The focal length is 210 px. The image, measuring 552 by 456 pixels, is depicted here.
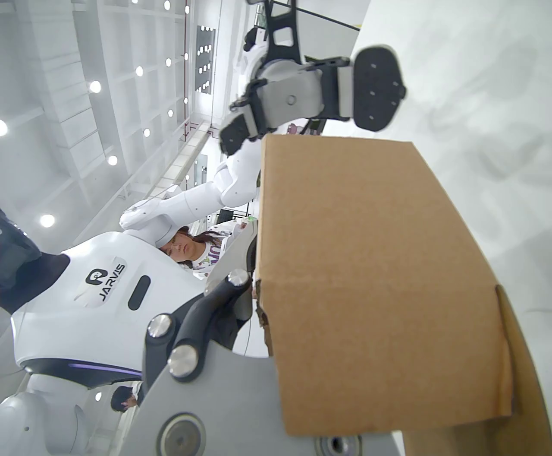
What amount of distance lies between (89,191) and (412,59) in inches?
218.48

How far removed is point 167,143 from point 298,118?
22.326 feet

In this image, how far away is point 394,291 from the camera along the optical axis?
0.192 feet

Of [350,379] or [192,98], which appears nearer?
[350,379]

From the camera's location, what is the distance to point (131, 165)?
16.488ft

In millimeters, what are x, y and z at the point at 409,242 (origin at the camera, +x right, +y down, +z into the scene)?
(46, 9, 68)

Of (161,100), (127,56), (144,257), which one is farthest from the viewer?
(161,100)

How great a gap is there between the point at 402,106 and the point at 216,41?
22.343 ft

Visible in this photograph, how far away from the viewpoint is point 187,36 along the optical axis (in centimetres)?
537.9

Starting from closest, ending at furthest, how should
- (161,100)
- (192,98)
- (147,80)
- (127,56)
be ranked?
1. (127,56)
2. (147,80)
3. (161,100)
4. (192,98)

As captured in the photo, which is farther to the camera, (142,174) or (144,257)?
(142,174)

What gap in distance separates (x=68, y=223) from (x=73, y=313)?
16.712 feet

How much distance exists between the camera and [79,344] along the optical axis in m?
0.29

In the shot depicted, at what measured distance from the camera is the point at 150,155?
553.0 cm

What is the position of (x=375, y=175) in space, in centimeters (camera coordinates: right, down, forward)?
(4.4, -1.7, 8.9)

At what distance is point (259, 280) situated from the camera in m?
0.06

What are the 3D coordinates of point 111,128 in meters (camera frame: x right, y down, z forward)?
(-3.497, -1.843, 4.271)

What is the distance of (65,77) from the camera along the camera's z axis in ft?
10.71

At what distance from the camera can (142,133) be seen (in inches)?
201.09

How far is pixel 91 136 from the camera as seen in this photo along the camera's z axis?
3964 mm

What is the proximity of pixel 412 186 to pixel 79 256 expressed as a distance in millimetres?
535

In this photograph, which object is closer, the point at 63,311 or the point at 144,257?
the point at 63,311

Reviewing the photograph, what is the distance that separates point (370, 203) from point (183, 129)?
24.195 ft
